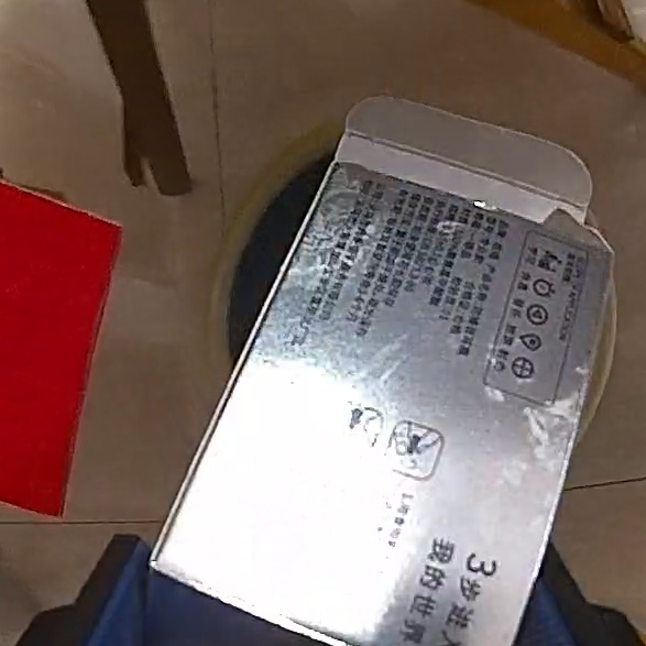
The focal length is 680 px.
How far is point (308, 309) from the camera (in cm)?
12.1
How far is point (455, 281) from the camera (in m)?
0.122
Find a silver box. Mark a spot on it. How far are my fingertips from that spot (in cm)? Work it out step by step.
Where the fingertips would meet: at (333, 554), depth ≈ 12.9 cm
Silver box: at (353, 542), depth ≈ 10.3 cm
Forward = object depth - fingertip depth = 10.3 - 12.9 = -2.6 cm
Right of the fingertips ≈ 0.3 cm
Down from the fingertips ≈ -0.9 cm
Straight-line distance = √(forward² + right² + down²) = √((-2.6)² + 0.3² + (-0.9)²) = 2.8 cm
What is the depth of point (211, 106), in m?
0.685
